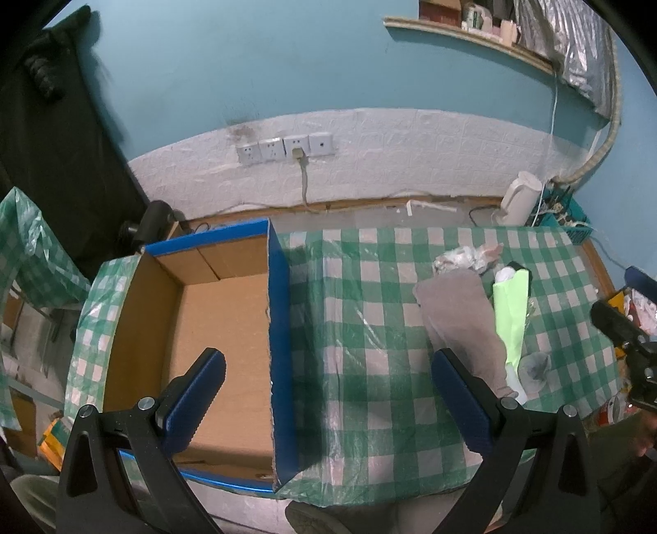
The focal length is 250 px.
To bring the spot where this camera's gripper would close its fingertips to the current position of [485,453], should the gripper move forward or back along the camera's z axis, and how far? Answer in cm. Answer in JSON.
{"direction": "back", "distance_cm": 7.9}

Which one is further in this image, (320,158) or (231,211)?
(231,211)

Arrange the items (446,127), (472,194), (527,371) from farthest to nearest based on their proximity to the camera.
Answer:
(472,194)
(446,127)
(527,371)

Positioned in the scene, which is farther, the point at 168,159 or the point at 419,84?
the point at 168,159

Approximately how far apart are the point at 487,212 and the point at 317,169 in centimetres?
76.3

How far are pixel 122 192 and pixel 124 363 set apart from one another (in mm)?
838

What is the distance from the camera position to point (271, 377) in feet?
0.645

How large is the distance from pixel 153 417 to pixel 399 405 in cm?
28.0

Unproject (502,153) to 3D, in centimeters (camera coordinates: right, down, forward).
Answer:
(70.3, -49.4, 73.3)

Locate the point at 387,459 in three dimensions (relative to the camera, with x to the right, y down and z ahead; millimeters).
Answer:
(70, 209, 228)

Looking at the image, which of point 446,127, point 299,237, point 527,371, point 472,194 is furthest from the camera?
point 472,194

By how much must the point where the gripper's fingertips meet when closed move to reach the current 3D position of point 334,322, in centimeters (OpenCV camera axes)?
(1.0, 2.4, 19.2)

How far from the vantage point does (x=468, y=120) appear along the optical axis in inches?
25.52

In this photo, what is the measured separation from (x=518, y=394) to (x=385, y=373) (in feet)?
0.651

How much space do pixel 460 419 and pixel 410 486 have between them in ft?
0.764

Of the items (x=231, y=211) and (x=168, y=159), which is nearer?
(x=168, y=159)

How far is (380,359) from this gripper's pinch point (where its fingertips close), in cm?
19.8

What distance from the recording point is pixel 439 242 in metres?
0.392

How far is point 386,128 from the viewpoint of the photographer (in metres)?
0.713

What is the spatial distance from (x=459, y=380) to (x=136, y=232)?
1.052m

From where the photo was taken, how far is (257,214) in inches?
39.39

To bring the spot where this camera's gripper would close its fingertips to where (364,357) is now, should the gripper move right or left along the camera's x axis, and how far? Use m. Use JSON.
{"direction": "right", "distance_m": 0.047}

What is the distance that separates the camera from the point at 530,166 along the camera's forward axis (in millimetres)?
755

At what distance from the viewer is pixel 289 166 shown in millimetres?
836

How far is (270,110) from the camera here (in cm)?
65.0

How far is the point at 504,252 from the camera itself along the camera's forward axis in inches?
14.90

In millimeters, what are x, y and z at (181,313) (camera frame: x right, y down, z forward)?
(-246, 62, 372)
